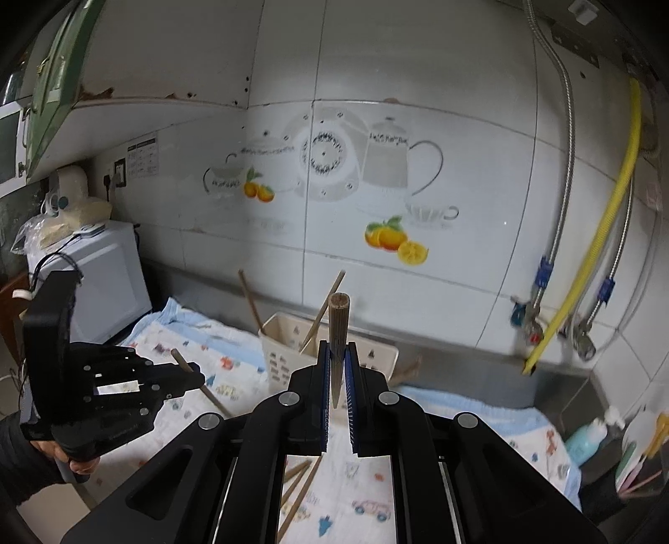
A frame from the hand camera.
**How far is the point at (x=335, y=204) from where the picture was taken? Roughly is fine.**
approx. 38 cm

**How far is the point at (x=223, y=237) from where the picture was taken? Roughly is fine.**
approx. 48 cm

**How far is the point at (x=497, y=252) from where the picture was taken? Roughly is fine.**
approx. 33 cm

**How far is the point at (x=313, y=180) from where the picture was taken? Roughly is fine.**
approx. 38 cm

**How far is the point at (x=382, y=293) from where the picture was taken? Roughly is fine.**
approx. 42 cm

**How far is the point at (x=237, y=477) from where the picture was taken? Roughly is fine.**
approx. 4 cm

